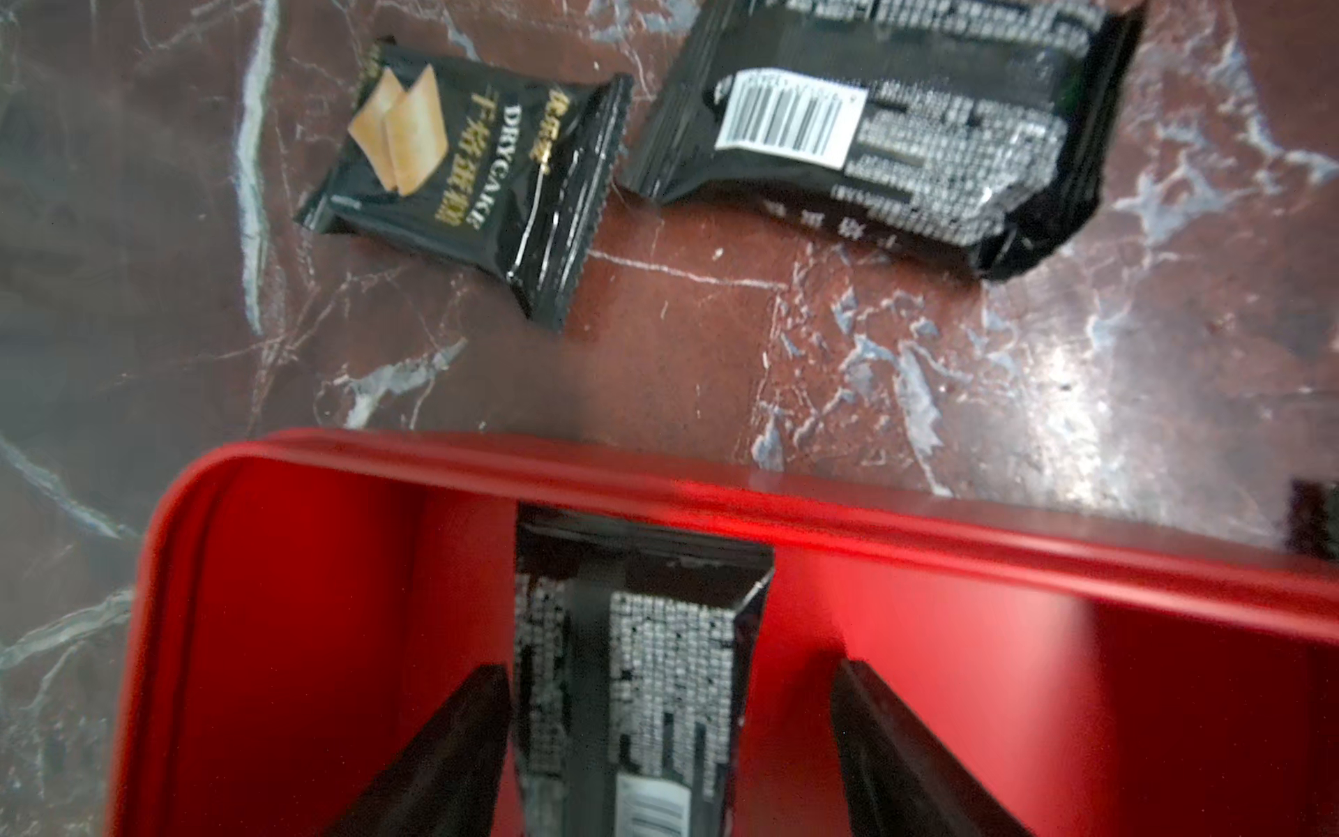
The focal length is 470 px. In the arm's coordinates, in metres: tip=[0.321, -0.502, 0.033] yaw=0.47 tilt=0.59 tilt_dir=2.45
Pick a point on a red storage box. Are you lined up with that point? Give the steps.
Red storage box: pixel (1113, 660)
Going straight down, the gripper lands at: (668, 681)
Error right in the image ~ 0.083 m
Error up in the image ~ 0.006 m
Image right, in the arm's axes = (cos(yaw), sin(yaw)) = (cos(0.47), sin(0.47)) = (0.892, 0.453)
Image up, in the arm's axes = (-sin(yaw), cos(yaw)) = (-0.453, 0.892)
Move = error right * image right + error up * image up = 0.083 * (0.892, 0.453) + 0.006 * (-0.453, 0.892) = (0.071, 0.043) m
Goal = tip + move = (0.321, -0.502) + (0.071, 0.043) = (0.392, -0.459) m
Length of the move = sqrt(0.071**2 + 0.043**2) = 0.083 m
Lined up (within 0.02 m)? 0.083 >= 0.02, so no
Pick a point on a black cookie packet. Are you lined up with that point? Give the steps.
Black cookie packet: pixel (504, 210)
Going straight down, the gripper lands at: (668, 681)
Error right in the image ~ -0.038 m
Error up in the image ~ 0.095 m
Image right, in the arm's axes = (cos(yaw), sin(yaw)) = (cos(0.47), sin(0.47)) = (0.892, 0.453)
Image up, in the arm's axes = (-sin(yaw), cos(yaw)) = (-0.453, 0.892)
Move = error right * image right + error up * image up = -0.038 * (0.892, 0.453) + 0.095 * (-0.453, 0.892) = (-0.077, 0.068) m
Goal = tip + move = (0.321, -0.502) + (-0.077, 0.068) = (0.244, -0.434) m
Length of the move = sqrt((-0.077)**2 + 0.068**2) = 0.103 m
Lined up (within 0.02 m)? 0.103 >= 0.02, so no
